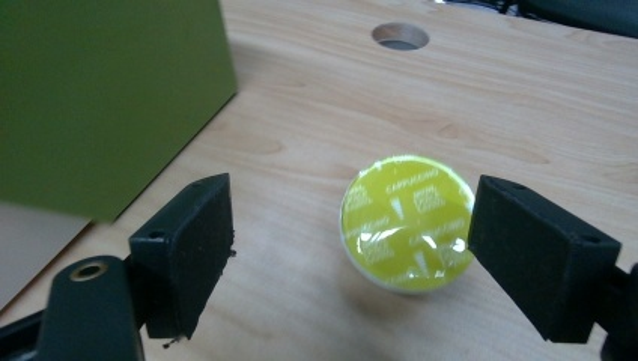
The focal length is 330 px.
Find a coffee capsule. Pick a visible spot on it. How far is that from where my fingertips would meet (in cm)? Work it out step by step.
Where the fingertips would meet: pixel (344, 199), depth ≈ 11.2 cm
Coffee capsule: pixel (407, 223), depth ≈ 12.4 cm
Ahead = object depth - fingertip depth = 12.4 - 11.2 = 1.2 cm
Right of the fingertips ≈ 2.5 cm
Down from the fingertips ≈ 1.0 cm
Total distance = sqrt(ahead^2 + right^2 + down^2) = sqrt(1.2^2 + 2.5^2 + 1.0^2) = 2.9 cm
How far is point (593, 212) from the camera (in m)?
0.167
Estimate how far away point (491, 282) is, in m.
0.144
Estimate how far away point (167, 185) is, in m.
0.178
